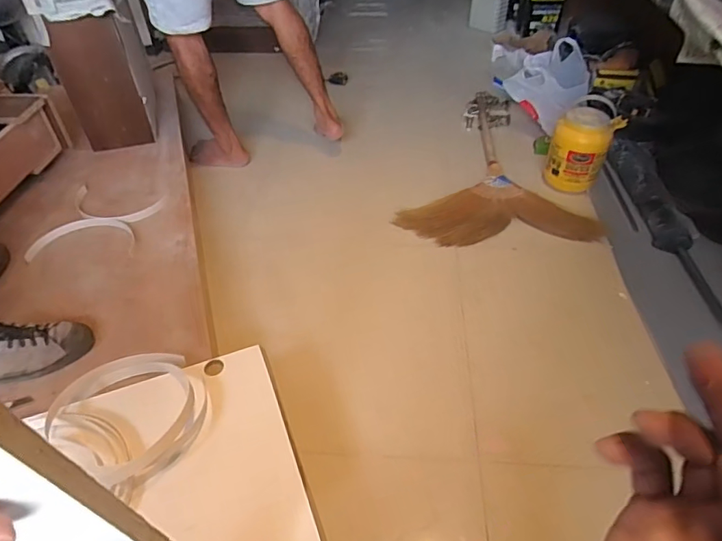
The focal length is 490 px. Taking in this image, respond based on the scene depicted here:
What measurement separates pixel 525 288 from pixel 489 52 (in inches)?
52.94

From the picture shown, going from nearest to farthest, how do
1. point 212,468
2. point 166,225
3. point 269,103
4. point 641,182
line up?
point 212,468 < point 166,225 < point 641,182 < point 269,103

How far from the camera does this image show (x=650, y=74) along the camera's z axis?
70.83 inches

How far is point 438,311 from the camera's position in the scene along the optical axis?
1130 mm

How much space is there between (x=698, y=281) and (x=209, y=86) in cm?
133.4

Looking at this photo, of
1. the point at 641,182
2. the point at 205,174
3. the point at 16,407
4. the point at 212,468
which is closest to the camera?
the point at 212,468

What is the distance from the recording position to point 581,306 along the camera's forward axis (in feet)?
3.644

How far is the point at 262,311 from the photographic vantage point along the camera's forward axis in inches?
48.45

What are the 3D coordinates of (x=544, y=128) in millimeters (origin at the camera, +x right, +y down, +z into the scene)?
(600, -465, 1599)

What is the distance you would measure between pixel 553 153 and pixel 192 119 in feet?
3.931

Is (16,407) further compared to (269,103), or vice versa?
(269,103)

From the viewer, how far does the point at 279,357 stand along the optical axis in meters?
1.135

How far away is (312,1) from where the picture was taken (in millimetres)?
2047

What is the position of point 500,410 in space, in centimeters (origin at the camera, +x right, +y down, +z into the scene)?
(26.1, 26.3, 91.5)

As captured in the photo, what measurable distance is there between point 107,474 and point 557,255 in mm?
1070

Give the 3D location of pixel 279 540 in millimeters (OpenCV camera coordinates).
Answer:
(-114, 377, 680)

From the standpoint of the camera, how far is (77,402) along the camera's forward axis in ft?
2.751

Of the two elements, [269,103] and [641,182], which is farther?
[269,103]

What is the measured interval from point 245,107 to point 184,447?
4.321ft

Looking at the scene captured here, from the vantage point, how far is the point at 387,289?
1183mm

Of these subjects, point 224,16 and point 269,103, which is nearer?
point 269,103

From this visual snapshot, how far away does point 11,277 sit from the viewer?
3.520 feet

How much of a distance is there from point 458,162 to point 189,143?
0.922m
